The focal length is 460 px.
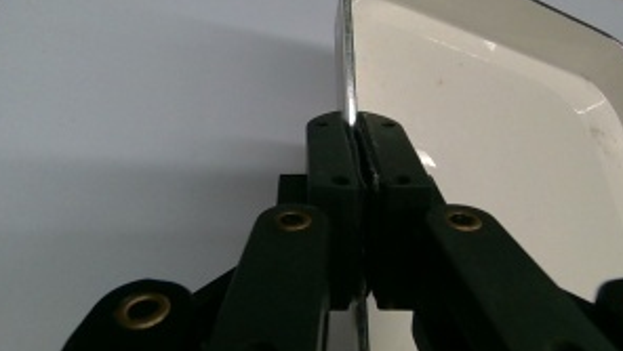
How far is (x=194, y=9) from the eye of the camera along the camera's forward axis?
0.651 feet

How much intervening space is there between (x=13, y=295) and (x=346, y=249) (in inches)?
3.69

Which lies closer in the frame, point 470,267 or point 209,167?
point 470,267

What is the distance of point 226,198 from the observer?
15.7cm

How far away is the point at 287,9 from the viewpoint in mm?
222

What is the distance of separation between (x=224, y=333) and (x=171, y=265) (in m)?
0.09

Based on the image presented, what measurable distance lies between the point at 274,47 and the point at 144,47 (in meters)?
0.06

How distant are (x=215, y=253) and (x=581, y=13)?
36.5 centimetres

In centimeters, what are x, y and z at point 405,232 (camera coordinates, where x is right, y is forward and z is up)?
(1.6, 7.8, -1.0)

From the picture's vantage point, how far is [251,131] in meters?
0.17

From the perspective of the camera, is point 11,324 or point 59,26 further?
point 59,26

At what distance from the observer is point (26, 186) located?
13.5cm

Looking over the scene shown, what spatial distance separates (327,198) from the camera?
0.256 feet

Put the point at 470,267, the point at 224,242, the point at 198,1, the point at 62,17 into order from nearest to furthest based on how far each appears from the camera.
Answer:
the point at 470,267
the point at 224,242
the point at 62,17
the point at 198,1

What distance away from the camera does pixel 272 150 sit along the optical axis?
17.4 centimetres

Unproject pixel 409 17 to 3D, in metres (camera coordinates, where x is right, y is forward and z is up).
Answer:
(0.040, 0.185, 0.065)

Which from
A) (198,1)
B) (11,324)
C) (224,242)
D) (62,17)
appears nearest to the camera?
(11,324)

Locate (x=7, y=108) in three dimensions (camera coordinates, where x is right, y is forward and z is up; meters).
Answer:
(-0.096, 0.145, 0.021)

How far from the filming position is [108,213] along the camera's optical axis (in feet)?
0.46

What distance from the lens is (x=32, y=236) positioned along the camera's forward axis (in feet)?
0.42

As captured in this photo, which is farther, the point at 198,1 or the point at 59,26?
the point at 198,1

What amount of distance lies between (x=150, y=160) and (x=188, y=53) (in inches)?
2.13

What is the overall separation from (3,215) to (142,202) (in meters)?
0.04
